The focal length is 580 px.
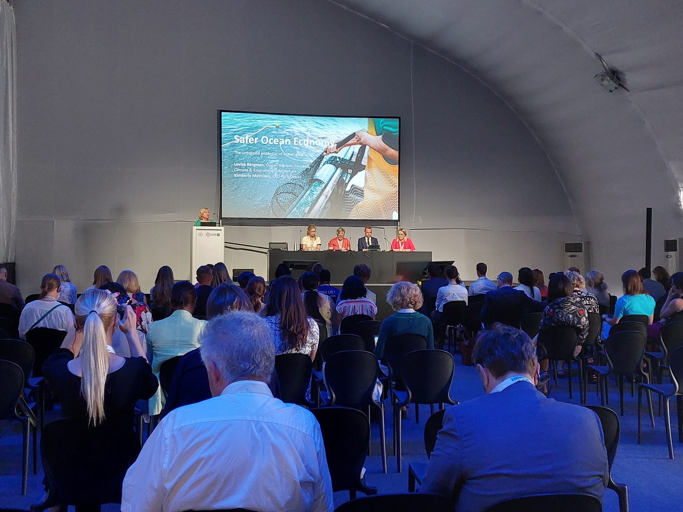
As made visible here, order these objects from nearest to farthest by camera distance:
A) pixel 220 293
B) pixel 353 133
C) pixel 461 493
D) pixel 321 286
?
pixel 461 493 → pixel 220 293 → pixel 321 286 → pixel 353 133

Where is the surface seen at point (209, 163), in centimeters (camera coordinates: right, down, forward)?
(-280, -196, 1225)

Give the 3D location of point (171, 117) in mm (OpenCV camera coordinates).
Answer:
(-3548, -2907, 12062)

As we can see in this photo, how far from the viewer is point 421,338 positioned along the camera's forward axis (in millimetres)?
4355

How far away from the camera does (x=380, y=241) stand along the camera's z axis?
42.5 feet

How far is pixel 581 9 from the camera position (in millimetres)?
9750

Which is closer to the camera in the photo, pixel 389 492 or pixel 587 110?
pixel 389 492

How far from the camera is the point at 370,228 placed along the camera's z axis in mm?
11812

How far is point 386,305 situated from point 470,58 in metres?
6.69

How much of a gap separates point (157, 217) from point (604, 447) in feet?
37.5

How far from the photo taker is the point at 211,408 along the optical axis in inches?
59.6

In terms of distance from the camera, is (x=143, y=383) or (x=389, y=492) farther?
(x=389, y=492)

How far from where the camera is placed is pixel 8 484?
11.1 ft

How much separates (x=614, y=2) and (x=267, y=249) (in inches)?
307

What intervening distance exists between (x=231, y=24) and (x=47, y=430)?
1164cm

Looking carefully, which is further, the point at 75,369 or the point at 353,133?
the point at 353,133

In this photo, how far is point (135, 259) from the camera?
39.0 feet

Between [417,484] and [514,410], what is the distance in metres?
1.78

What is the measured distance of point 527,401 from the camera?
168 cm

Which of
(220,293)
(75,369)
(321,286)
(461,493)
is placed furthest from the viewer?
(321,286)

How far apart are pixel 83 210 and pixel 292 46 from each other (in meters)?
5.62

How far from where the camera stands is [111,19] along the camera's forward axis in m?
11.8

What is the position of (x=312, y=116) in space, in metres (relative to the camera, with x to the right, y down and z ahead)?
(-0.63, -3.03, 12.48)
